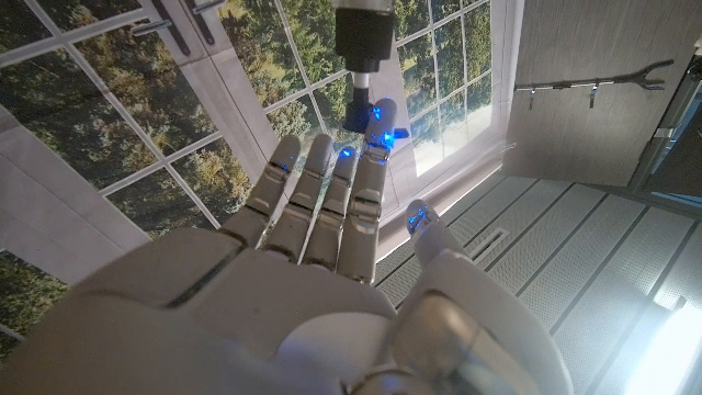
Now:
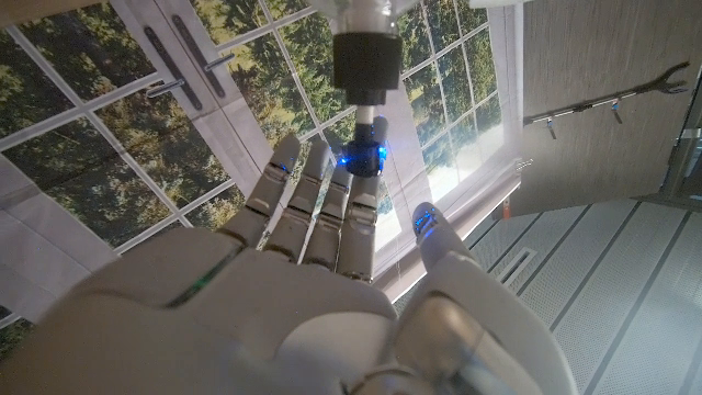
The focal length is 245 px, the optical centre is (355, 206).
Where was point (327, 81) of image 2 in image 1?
[320, 41]
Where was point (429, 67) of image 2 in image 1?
[425, 37]
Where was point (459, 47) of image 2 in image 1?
[457, 19]
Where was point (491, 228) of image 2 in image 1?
[471, 207]
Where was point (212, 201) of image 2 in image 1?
[199, 152]
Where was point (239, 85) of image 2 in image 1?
[229, 33]
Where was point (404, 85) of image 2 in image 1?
[397, 53]
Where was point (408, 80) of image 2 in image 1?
[402, 49]
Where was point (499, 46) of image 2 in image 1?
[498, 22]
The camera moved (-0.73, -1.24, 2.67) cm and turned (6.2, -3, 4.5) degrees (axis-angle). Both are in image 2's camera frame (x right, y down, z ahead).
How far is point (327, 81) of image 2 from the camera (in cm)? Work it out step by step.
In image 1: (320, 41)
Lens distortion: small, but non-square pixels can throw off triangulation
Estimated depth ≈ 54.8 cm
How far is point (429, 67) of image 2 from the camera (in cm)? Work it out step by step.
In image 1: (425, 37)
Lens distortion: small, but non-square pixels can throw off triangulation
Estimated depth ≈ 67.4 cm
